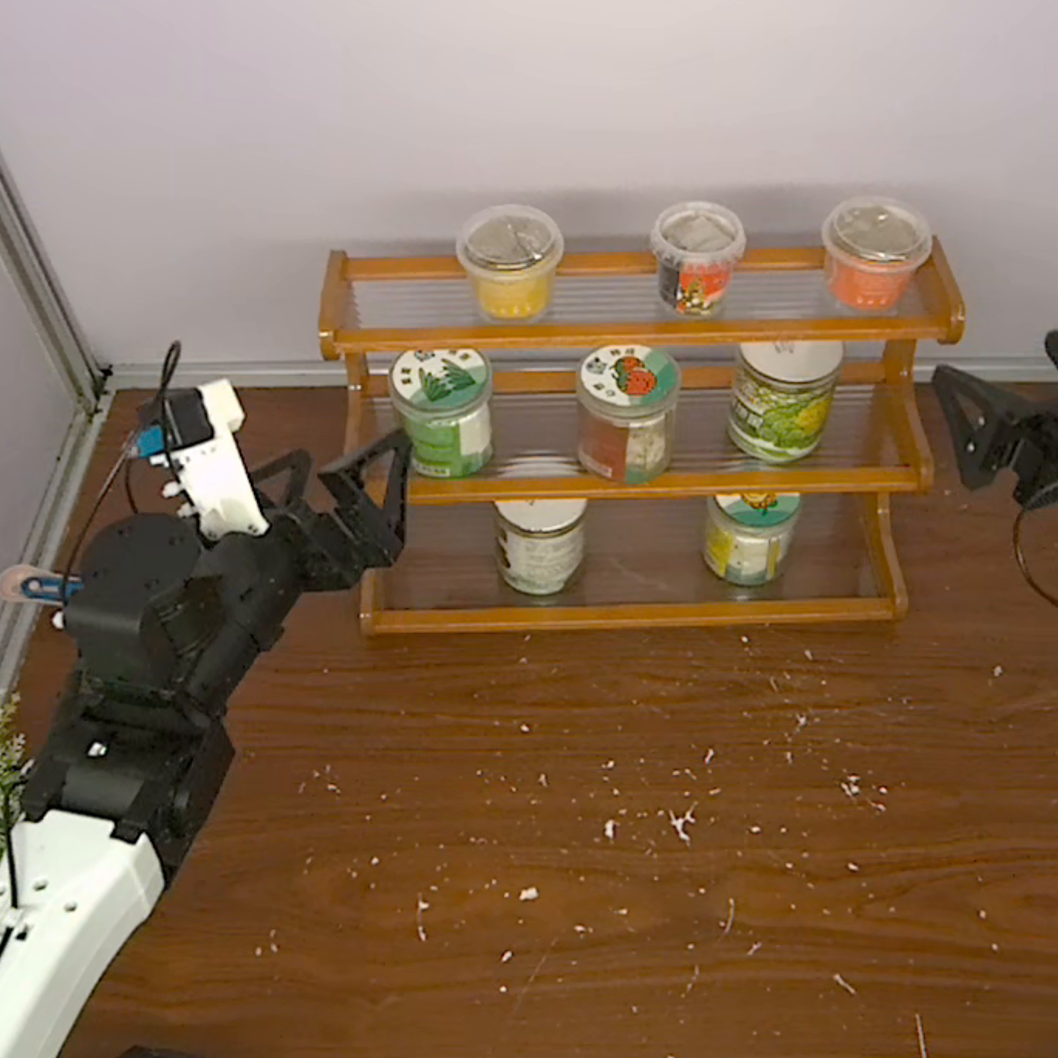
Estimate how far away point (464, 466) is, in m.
0.942
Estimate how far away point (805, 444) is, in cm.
94.3
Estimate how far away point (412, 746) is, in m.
0.963
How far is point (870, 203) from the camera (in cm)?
86.8
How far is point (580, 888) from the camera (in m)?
0.878
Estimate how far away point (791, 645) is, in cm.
101.4
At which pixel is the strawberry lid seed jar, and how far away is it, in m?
(628, 392), 0.887 m
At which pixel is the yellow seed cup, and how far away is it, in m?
(509, 251), 0.837 m
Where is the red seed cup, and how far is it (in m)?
(696, 243), 0.841 m
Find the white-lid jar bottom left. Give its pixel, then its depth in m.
(540, 539), 0.977 m
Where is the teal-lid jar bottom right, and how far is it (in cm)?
(747, 540), 100.0 cm
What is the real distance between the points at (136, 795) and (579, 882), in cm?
43.9
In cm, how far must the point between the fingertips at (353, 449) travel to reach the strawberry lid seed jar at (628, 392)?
25.0
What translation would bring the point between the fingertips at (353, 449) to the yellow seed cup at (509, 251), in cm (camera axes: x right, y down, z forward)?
9.8, -15.0, 10.5
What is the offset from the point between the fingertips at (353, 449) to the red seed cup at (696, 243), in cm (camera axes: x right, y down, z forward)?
23.8, -15.7, 10.9
